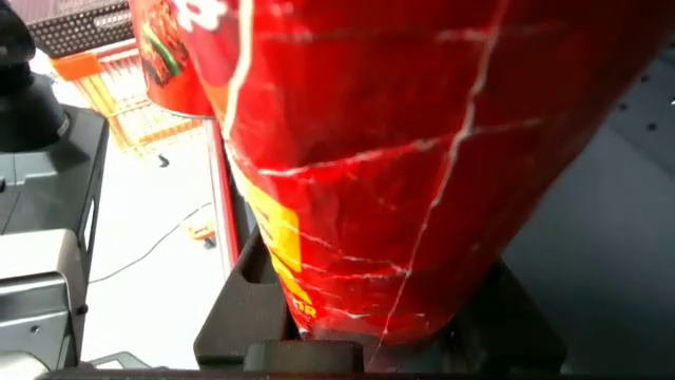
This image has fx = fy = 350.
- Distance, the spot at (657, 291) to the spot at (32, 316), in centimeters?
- roughly 48.1 cm
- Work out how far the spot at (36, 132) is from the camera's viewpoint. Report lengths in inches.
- roughly 15.0 in
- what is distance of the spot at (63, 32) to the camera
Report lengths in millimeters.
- roughly 617 mm
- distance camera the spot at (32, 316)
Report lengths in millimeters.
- roughly 310 mm
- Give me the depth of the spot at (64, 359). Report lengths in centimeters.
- roughly 29.5 cm
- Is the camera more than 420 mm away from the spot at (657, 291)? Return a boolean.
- false
